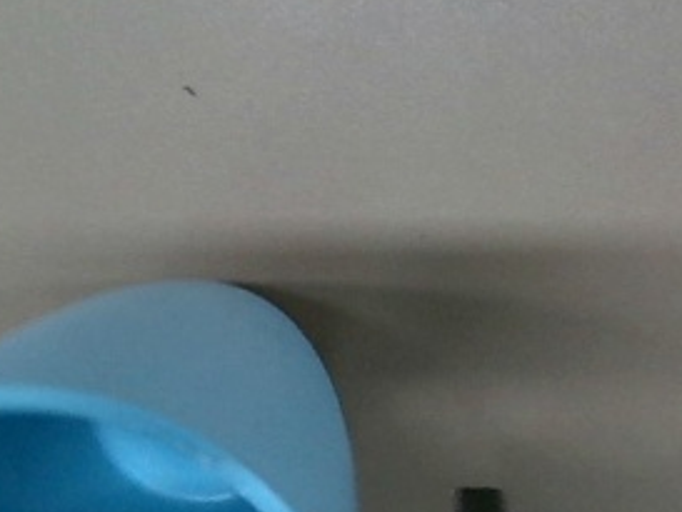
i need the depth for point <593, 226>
19.5 centimeters.
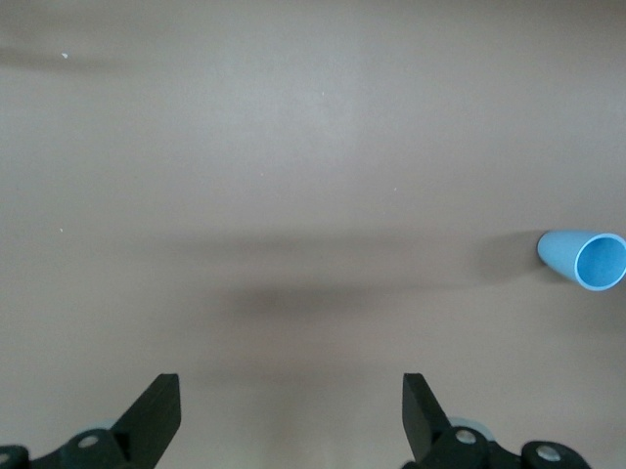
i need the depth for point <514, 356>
64.5 centimeters.
